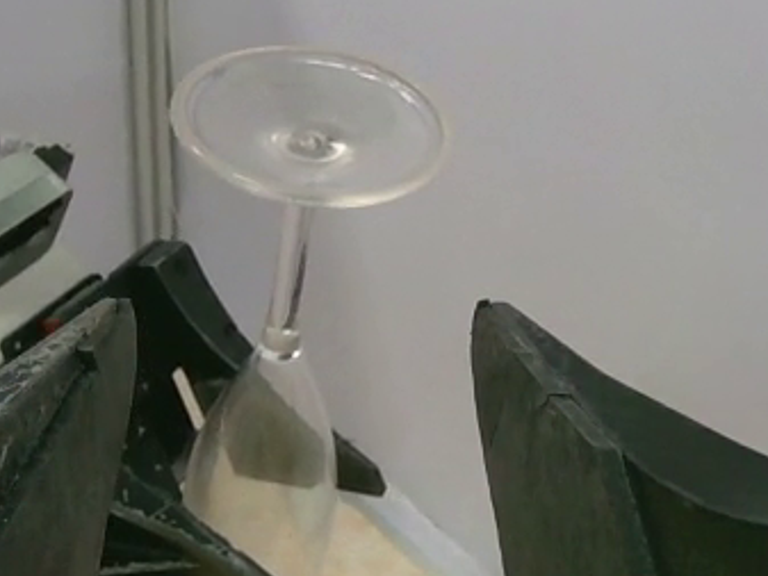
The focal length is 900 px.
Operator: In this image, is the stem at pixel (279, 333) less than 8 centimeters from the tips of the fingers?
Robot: nope
